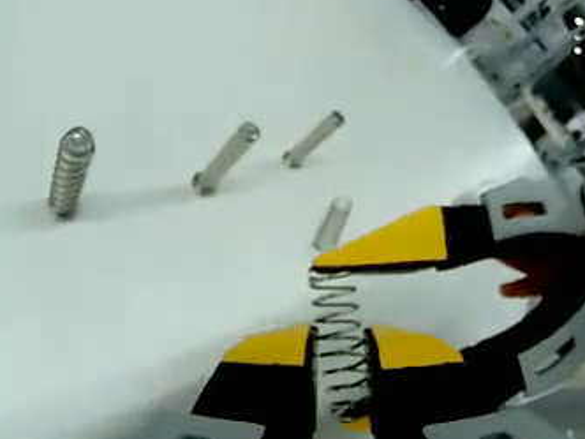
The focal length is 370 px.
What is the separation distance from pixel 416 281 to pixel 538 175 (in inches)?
41.77

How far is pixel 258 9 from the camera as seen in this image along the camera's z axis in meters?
0.389

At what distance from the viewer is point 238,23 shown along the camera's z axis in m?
0.346

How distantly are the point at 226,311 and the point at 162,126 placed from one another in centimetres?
12.3

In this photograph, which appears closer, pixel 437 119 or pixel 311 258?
pixel 311 258

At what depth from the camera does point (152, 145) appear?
0.217 m

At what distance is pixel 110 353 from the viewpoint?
0.491ft

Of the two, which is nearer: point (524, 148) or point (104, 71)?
point (104, 71)

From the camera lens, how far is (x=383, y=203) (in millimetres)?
350

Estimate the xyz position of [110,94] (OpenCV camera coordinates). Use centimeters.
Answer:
(-11.9, -7.4, 21.1)

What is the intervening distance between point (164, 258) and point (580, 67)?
20.903 feet

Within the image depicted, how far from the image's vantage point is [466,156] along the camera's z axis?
601mm

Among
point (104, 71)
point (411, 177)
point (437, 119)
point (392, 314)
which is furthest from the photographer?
point (437, 119)

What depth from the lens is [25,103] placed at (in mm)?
168

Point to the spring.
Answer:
(333, 314)

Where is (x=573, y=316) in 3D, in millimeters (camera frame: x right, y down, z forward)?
(116, 48, 124)

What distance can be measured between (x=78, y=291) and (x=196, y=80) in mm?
185

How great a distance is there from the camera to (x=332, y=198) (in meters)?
0.305
